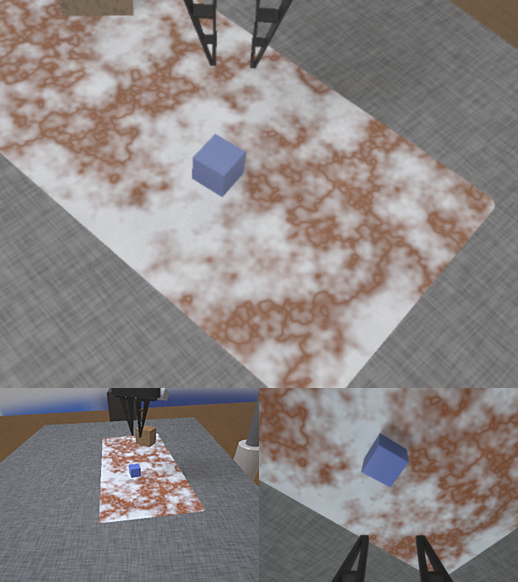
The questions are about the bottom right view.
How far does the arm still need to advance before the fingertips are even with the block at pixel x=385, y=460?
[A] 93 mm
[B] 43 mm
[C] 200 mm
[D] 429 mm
A
